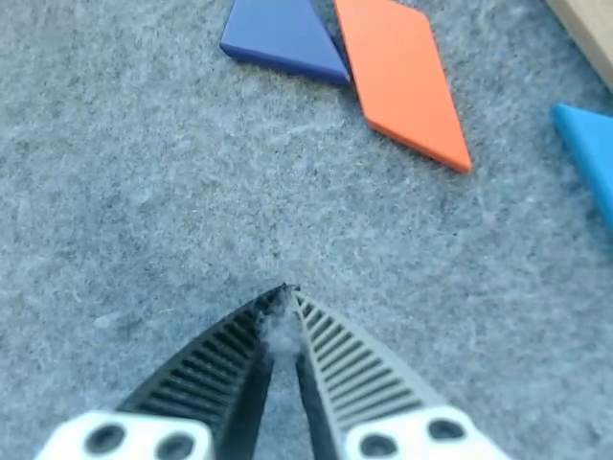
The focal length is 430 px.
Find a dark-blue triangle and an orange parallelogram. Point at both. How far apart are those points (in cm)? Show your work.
Dark-blue triangle: at (278, 34), depth: about 13.9 cm
Orange parallelogram: at (397, 67), depth: about 12.8 cm
Difference in the image plane: about 3.9 cm
Depth difference = 13.9 - 12.8 = 1.1 cm
Straight-line distance = sqrt(difference in the image plane^2 + depth difference^2) = sqrt(3.9^2 + 1.1^2) = 4.1 cm
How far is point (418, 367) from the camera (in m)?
0.129
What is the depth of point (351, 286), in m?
0.136
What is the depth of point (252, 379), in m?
0.097
